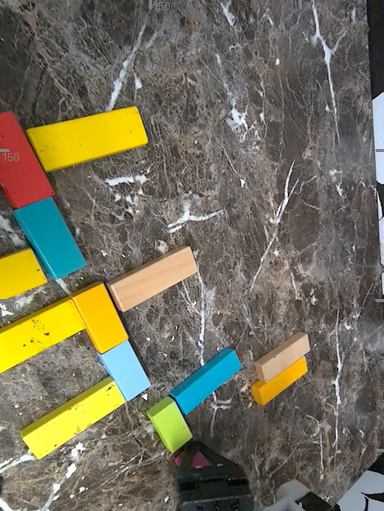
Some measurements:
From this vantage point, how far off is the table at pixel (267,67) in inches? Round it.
15 in.
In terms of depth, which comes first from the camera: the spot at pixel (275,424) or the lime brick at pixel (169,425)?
The lime brick at pixel (169,425).
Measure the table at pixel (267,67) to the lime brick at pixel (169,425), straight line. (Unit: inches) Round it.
16 in.
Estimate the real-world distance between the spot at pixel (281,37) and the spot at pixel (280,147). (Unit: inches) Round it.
4 in.
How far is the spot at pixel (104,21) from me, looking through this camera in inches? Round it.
11 in.
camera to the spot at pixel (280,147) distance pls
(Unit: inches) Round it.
16 in.
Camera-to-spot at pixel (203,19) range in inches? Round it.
13 in.
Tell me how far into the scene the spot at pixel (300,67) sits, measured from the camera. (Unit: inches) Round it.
17 in.
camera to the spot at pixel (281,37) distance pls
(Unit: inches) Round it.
16 in.
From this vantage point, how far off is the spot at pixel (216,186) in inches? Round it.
14 in.
